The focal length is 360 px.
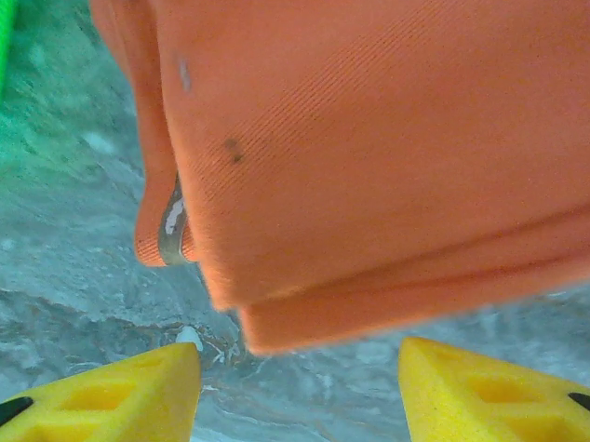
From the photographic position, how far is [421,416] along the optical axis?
80 mm

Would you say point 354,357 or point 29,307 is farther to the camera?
point 29,307

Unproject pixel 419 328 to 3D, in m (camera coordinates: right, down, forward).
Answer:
(0.084, 0.073, 0.244)

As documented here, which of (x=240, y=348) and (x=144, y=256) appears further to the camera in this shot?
(x=240, y=348)

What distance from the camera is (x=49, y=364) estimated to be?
27.9cm

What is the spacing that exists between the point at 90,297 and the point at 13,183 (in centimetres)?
12.6

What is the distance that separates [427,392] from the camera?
2.97 inches

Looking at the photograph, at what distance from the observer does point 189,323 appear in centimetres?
26.7

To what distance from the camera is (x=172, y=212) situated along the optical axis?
0.443 feet

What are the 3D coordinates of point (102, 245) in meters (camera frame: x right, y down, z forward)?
(-0.153, 0.019, 0.288)

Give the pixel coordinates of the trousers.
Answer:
(368,137)

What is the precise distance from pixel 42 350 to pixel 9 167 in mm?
159

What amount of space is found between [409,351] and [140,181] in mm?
263

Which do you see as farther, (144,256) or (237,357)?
(237,357)

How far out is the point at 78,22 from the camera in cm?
32.5

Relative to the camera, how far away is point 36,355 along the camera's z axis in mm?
281

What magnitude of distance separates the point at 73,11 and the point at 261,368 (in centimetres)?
35.1

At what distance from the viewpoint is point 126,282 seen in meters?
0.280
